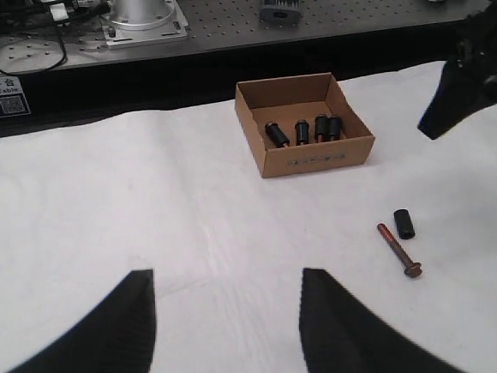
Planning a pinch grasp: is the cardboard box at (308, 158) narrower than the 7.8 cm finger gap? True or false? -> False
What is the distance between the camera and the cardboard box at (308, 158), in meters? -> Measured from the camera, the cardboard box at (308, 158) is 0.563 m away.
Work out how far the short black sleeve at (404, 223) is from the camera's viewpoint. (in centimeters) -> The camera sees the short black sleeve at (404, 223) at a depth of 52.0 cm.
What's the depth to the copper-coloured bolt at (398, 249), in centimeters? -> The distance between the lens and the copper-coloured bolt at (398, 249) is 50.2 cm.
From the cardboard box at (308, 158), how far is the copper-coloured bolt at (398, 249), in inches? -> Taking depth into account, the cardboard box at (308, 158) and the copper-coloured bolt at (398, 249) are 6.2 in apart.
